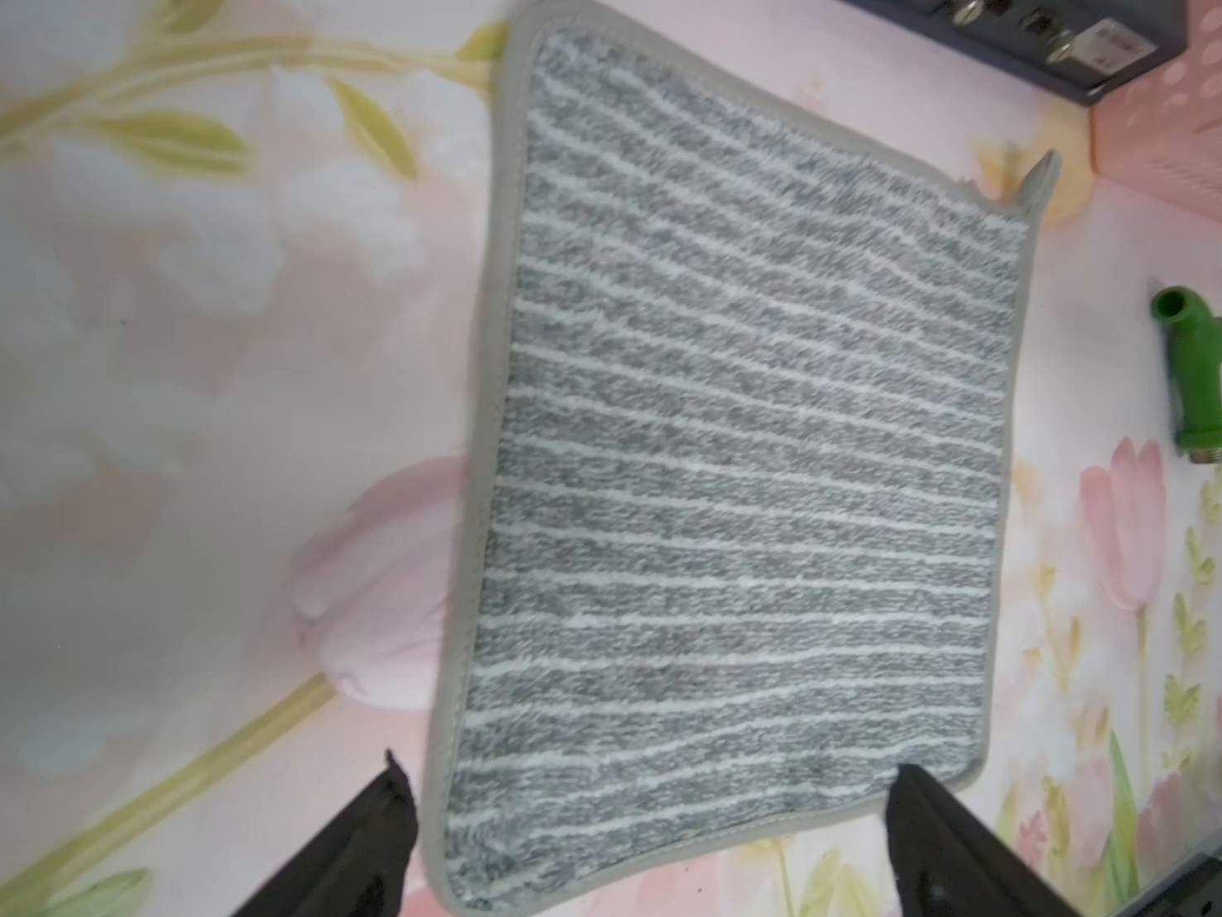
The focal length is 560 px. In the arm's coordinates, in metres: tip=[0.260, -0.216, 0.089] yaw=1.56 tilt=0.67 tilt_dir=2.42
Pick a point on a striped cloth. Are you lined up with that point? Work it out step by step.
Striped cloth: at (736, 572)
Where the gripper would land if it went straight down: (529, 668)
Error right in the picture ≈ 0.075 m
Error up in the picture ≈ 0.023 m
Picture right, in the arm's axes = (cos(yaw), sin(yaw)) = (cos(1.56), sin(1.56)) = (0.011, 1.000)
Picture up, in the arm's axes = (-sin(yaw), cos(yaw)) = (-1.000, 0.011)
Move = error right * picture right + error up * picture up = 0.075 * (0.011, 1.000) + 0.023 * (-1.000, 0.011) = (-0.022, 0.075) m
New position = tip + move = (0.260, -0.216) + (-0.022, 0.075) = (0.238, -0.141) m
Distance to move = sqrt((-0.022)^2 + 0.075^2) = 0.078 m
Lined up (within 0.02 m)? 0.078 >= 0.02, so no
